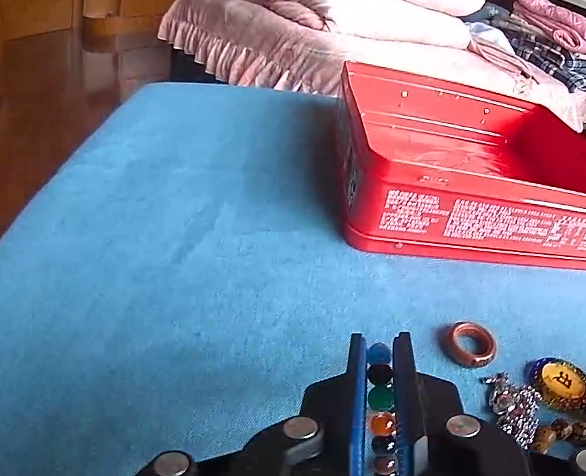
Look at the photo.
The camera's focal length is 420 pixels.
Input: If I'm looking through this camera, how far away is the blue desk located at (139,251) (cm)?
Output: Close to 24.9 centimetres.
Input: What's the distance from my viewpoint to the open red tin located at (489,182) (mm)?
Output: It's roughly 236 millimetres from the lens.
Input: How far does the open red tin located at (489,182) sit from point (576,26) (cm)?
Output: 175.2 centimetres or so.
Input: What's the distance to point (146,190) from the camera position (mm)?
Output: That's 301 millimetres.
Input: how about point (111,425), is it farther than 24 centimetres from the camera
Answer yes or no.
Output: No.
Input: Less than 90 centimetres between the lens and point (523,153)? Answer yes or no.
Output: Yes.
